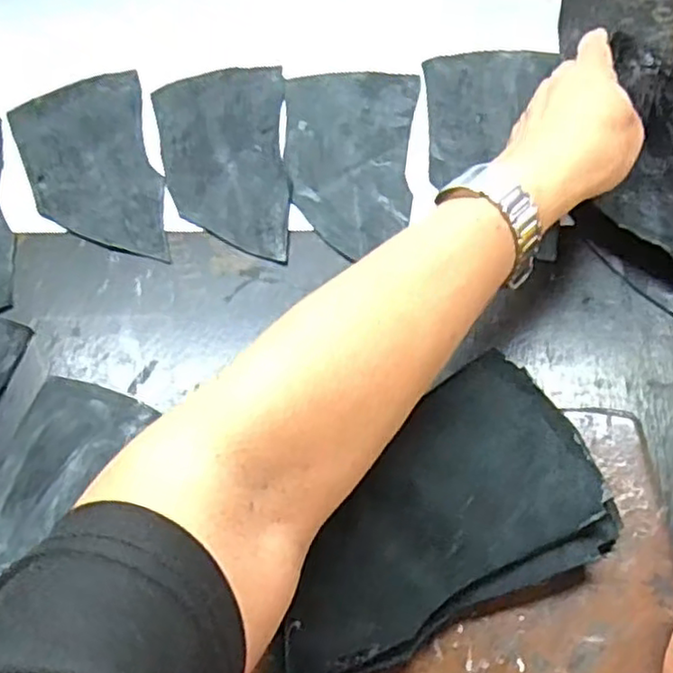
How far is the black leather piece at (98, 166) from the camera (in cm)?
47.5
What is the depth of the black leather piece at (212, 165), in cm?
46.8
